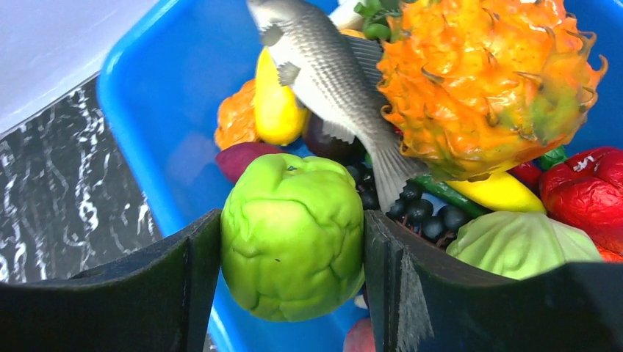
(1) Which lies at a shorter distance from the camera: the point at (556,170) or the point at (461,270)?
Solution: point at (461,270)
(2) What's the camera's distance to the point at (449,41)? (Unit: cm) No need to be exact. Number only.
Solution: 14
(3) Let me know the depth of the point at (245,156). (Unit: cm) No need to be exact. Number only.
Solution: 29
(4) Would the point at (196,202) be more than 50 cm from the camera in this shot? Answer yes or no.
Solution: No.
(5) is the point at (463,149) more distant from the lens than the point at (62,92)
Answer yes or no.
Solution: No.
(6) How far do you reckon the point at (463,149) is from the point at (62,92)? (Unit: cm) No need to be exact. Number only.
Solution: 54
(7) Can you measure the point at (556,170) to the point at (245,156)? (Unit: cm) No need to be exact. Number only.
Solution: 24
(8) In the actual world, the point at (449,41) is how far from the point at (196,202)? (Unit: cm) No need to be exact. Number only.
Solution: 21
